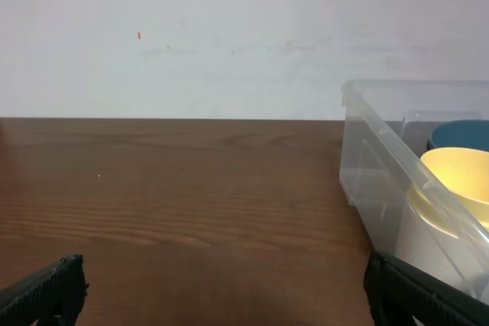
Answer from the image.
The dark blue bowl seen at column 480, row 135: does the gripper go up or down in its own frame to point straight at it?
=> down
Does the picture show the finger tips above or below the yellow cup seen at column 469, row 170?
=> below
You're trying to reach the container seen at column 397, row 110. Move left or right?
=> right
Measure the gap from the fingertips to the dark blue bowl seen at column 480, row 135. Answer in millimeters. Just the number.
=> 416
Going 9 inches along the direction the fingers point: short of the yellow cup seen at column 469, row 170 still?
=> nope
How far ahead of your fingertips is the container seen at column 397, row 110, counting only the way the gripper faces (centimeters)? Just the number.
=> 29.7
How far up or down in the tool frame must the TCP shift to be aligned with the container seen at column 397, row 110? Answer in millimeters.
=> 31 down
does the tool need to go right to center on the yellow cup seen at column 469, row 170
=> yep
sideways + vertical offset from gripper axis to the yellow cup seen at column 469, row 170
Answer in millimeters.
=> 205 right, 37 down
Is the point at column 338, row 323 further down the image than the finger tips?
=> yep
